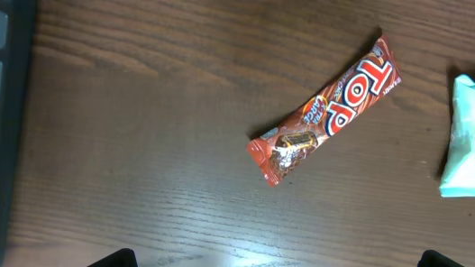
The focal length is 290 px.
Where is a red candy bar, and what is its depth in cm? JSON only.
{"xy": [287, 143], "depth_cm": 28.2}
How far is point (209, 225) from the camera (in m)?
0.311
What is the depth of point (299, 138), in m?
0.283
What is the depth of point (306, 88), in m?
0.301
